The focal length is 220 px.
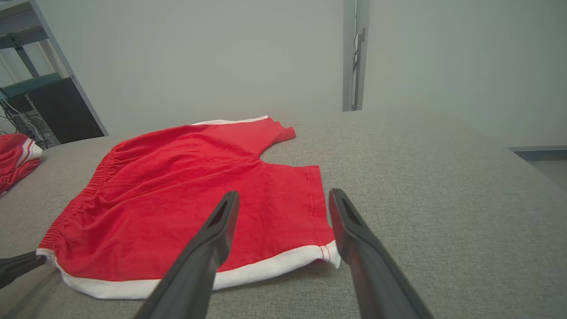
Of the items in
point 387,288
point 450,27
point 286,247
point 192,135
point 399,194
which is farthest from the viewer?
point 450,27

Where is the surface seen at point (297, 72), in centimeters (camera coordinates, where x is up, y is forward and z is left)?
(27.9, 74.2, -4.3)

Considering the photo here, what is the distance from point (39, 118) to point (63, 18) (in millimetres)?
879

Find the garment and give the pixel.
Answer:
(186, 200)

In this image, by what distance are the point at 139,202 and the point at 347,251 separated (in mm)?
265

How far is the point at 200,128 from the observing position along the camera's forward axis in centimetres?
43.1

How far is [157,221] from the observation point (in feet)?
0.79

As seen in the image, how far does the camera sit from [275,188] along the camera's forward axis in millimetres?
247

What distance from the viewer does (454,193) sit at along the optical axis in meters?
0.24

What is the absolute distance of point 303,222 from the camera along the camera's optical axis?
0.20 metres

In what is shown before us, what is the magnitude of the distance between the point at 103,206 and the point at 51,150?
0.44 meters

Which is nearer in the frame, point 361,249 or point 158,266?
point 361,249

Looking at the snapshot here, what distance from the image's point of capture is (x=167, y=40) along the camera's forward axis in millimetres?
719

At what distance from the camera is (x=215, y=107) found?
82.2 centimetres

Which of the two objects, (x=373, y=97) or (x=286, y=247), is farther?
(x=373, y=97)

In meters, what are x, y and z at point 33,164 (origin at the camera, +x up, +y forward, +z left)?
(-0.008, 0.424, 0.503)

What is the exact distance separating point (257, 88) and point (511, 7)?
748 mm

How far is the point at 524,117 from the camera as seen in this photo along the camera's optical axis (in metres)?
0.75
